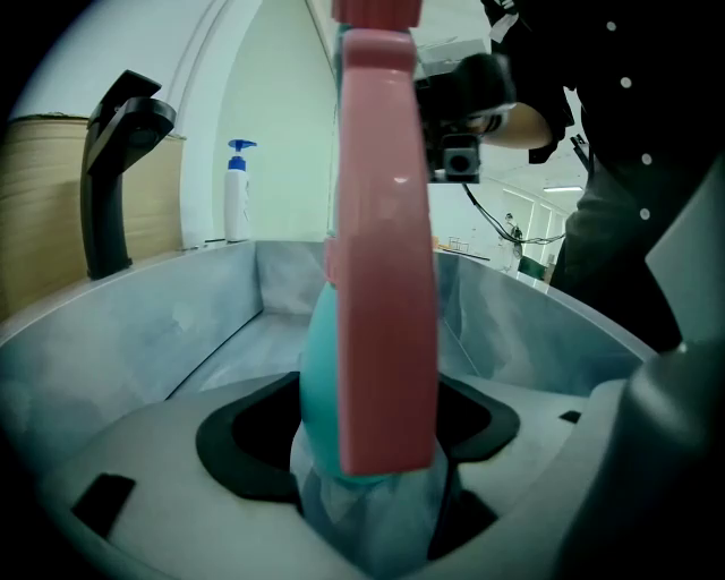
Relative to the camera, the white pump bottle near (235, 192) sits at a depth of 211 mm.
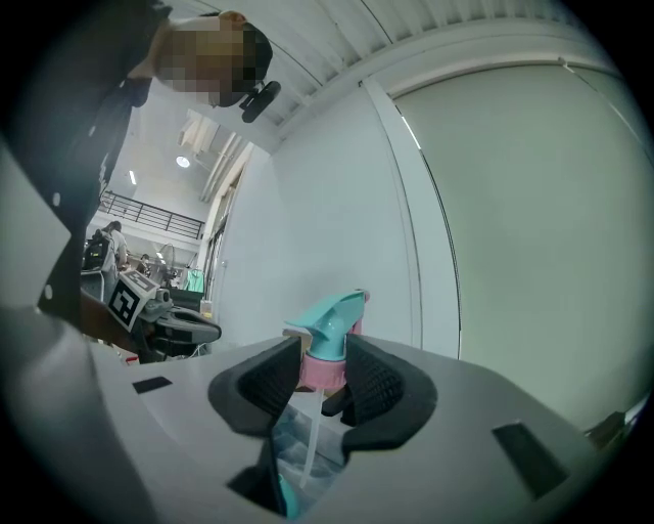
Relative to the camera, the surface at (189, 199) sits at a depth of 4389 mm.
